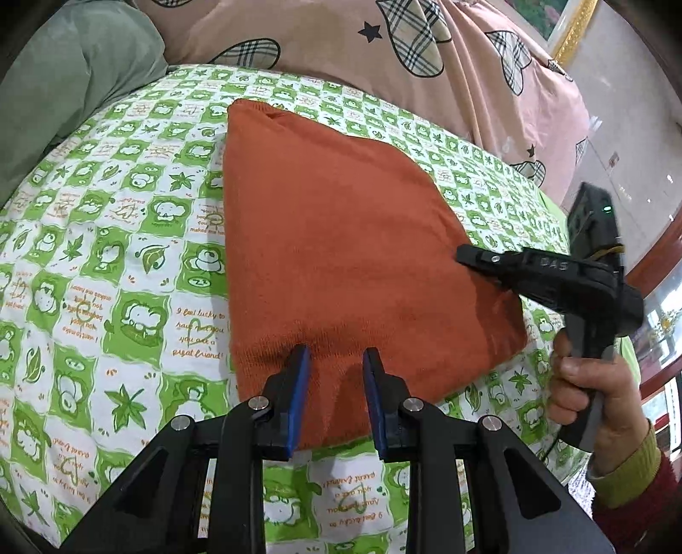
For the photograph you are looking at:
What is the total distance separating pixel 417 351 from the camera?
15.1 centimetres

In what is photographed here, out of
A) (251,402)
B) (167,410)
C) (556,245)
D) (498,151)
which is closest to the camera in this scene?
(251,402)

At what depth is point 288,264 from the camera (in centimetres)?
14.3

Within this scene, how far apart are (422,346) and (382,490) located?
0.09 meters

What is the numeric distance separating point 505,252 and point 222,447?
22.8 centimetres

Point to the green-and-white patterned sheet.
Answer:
(107, 264)

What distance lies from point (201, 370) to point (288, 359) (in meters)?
0.06

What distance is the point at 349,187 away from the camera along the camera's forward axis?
0.21 m

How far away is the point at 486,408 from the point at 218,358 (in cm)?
20.8

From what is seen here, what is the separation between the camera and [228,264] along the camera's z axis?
0.13 metres

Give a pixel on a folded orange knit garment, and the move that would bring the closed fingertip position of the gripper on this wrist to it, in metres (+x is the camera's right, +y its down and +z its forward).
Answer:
(341,239), offset (0.004, -0.066, 0.041)

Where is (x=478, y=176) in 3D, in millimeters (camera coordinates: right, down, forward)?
(280, -217, 430)

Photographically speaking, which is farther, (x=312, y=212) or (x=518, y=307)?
(x=518, y=307)

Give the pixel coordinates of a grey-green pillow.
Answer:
[64, 85]

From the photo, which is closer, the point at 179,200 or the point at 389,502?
the point at 389,502

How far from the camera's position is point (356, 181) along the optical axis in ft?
0.73

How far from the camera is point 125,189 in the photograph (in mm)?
164

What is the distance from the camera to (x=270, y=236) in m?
0.15

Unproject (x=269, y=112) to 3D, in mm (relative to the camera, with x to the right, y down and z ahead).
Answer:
(-74, -193, 239)

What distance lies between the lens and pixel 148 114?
0.22 m
